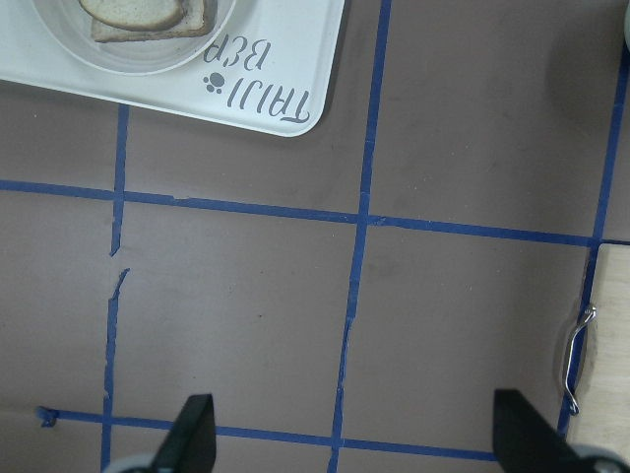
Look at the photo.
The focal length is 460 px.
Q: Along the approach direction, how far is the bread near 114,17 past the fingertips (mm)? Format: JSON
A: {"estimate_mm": 272}
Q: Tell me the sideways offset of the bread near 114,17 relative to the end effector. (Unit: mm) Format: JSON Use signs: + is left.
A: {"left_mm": 193}
